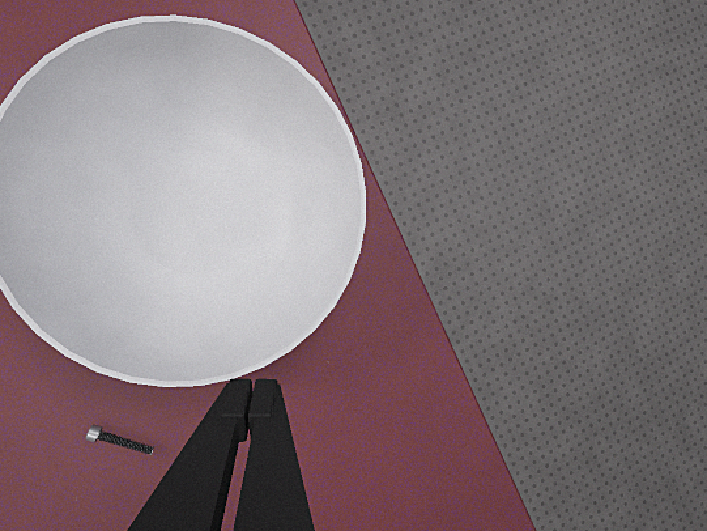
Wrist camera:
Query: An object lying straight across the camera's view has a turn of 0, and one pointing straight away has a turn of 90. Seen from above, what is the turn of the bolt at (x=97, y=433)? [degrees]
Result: 22°.
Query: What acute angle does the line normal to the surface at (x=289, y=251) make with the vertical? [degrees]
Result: 40°.
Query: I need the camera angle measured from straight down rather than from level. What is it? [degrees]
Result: 14°.
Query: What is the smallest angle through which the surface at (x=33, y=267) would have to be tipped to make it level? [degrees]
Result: 62°.
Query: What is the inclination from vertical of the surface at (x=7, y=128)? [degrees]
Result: 19°.
